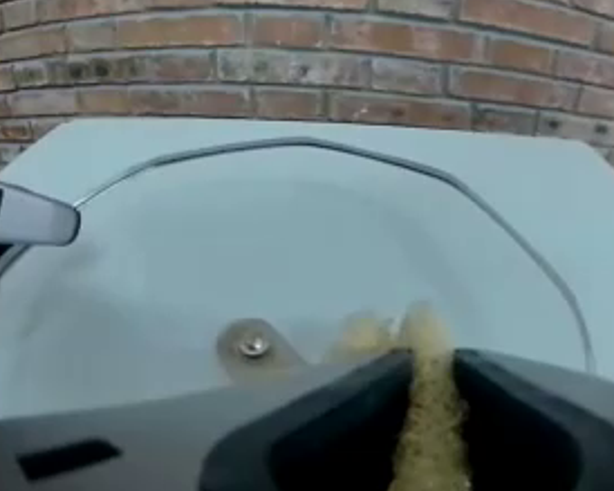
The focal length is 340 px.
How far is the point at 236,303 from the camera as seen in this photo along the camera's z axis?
25.0 cm

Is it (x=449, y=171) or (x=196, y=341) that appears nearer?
(x=196, y=341)

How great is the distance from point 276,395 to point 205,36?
55.3cm

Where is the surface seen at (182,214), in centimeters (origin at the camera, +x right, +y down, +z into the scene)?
(-11.5, -2.6, 32.8)

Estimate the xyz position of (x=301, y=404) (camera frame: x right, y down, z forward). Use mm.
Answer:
(-3, 37, 81)

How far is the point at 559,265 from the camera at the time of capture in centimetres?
22.6

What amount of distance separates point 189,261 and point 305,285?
99 millimetres

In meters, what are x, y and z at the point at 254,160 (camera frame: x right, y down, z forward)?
(-0.060, -0.091, 0.382)

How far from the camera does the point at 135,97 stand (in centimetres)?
58.1

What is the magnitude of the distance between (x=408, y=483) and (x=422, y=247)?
0.20m

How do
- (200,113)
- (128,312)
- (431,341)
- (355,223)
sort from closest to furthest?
(431,341), (128,312), (355,223), (200,113)

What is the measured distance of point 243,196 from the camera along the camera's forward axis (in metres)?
0.34

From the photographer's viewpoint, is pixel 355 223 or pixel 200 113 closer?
pixel 355 223

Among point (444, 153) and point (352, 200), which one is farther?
point (444, 153)

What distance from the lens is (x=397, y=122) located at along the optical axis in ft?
1.70

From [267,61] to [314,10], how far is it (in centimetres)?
10.9

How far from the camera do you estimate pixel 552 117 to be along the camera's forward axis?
0.45 meters

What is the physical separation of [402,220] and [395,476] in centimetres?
22.0

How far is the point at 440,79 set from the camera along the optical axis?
453 millimetres

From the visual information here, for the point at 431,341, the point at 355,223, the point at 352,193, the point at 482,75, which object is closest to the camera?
the point at 431,341

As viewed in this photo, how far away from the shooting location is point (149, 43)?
510mm

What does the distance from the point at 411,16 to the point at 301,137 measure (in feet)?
0.79

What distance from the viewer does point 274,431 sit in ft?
0.23
